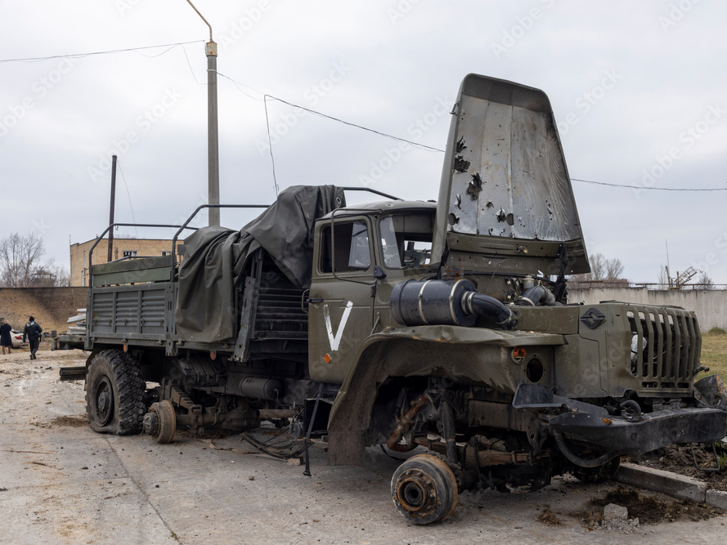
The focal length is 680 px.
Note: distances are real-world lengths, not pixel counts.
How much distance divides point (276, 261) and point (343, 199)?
1110mm

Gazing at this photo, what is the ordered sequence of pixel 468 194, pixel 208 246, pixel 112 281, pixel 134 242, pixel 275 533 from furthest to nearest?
pixel 134 242 → pixel 112 281 → pixel 208 246 → pixel 468 194 → pixel 275 533

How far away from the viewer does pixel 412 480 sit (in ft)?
16.8

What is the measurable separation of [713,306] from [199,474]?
33.2 metres

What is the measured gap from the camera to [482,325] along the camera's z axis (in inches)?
203

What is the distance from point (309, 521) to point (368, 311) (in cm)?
180

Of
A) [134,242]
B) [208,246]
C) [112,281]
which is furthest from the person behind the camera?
[134,242]

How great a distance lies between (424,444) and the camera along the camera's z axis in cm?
552

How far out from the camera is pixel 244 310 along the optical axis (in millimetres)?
7362

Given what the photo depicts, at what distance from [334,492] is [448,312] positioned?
2.37 metres

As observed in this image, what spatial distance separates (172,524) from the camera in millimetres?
5210

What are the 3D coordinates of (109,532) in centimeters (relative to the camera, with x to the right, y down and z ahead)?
(-187, 192, 496)

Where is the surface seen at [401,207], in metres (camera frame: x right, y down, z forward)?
(0.35, -0.59, 6.15)

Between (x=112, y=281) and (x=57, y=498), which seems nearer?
(x=57, y=498)

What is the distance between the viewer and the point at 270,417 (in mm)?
7785

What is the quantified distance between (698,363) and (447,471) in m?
2.13

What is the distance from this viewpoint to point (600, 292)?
106 feet

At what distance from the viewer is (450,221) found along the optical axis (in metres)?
5.71

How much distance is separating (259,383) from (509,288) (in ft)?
10.8

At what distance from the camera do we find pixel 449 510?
197 inches

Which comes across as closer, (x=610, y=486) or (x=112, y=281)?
(x=610, y=486)

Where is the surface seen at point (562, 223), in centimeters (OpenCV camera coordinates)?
(188, -46, 645)

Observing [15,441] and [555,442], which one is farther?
[15,441]
